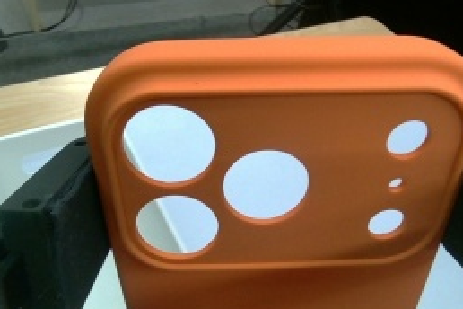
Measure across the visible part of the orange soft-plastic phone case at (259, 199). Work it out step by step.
Real size ≈ 6.6 cm
Edges: (105, 201), (453, 197)
Size in pixels = √((453 - 105)² + (201 - 197)²) = 348 px
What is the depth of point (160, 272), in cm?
8.0
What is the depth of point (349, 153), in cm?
6.7
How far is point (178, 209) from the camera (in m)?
0.357
